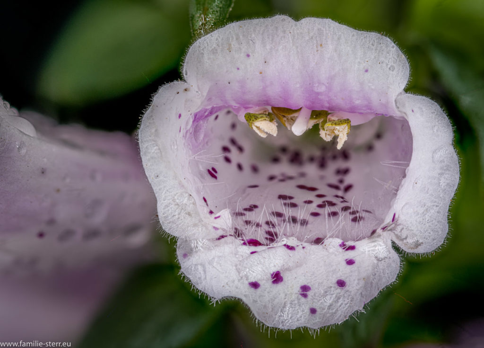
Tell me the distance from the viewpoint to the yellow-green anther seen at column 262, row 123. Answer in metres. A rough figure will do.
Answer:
0.07 m
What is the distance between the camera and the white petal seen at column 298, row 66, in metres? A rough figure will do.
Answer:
0.06 m
